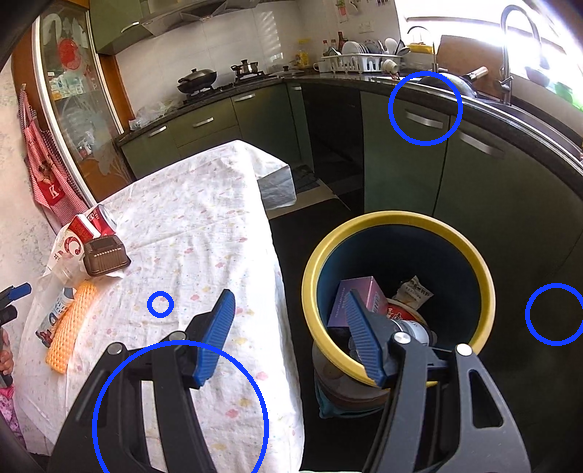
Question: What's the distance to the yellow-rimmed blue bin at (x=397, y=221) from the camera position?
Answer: roughly 28.7 cm

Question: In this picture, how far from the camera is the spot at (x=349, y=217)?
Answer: roughly 123.6 cm

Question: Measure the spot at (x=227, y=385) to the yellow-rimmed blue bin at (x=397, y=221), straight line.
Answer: roughly 28.3 cm

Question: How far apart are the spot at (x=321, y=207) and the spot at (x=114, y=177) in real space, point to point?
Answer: roughly 137.9 cm

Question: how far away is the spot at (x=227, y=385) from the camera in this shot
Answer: roughly 13.2 cm

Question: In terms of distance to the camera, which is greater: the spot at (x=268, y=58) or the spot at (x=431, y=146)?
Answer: the spot at (x=268, y=58)

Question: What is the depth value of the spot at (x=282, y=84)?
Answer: roughly 129.0 cm

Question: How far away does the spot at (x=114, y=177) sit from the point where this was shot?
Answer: roughly 108.4 cm

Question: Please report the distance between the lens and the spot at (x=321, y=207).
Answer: roughly 136.0 cm

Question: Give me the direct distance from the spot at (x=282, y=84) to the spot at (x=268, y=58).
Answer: roughly 59.6 cm

